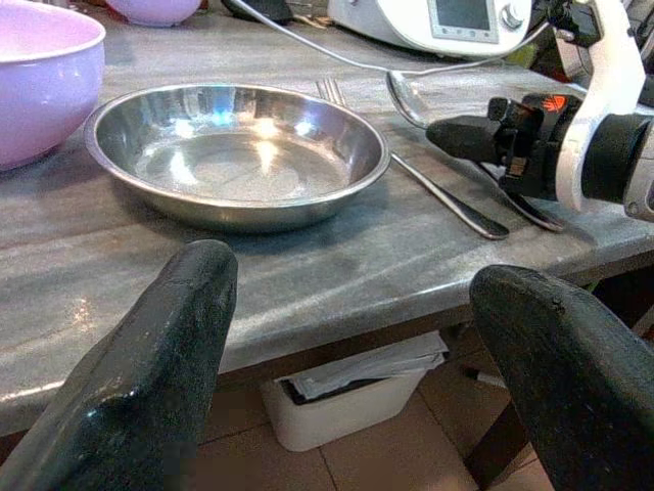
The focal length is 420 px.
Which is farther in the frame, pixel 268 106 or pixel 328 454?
pixel 328 454

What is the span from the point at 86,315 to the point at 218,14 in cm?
61.4

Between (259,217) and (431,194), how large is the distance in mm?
127

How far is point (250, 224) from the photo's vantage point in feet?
0.61

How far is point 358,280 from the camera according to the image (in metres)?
0.19

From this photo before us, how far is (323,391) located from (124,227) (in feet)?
1.85

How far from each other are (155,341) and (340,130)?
23.0 cm

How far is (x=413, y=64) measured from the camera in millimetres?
556

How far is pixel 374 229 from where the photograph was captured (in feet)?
0.73

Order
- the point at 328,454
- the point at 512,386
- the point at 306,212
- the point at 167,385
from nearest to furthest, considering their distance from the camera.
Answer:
the point at 167,385, the point at 512,386, the point at 306,212, the point at 328,454

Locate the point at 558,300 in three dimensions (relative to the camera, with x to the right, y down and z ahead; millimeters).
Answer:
(41, 10, 74)

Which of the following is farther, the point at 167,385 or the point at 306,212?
the point at 306,212

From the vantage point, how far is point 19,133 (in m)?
0.19

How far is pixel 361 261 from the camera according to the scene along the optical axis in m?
0.20

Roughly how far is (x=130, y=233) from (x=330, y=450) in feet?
2.63

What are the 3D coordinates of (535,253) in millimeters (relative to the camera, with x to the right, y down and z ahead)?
(113, 5, 226)

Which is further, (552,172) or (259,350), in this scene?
(552,172)

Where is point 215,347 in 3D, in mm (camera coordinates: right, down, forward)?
(-24, 21, 86)

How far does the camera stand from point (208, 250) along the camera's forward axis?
0.09 m

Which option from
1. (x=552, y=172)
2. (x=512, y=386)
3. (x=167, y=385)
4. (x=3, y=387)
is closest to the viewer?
(x=167, y=385)

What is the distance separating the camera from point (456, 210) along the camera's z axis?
0.25 m

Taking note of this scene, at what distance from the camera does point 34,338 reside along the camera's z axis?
141 mm

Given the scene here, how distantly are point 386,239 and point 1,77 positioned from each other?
0.18 metres
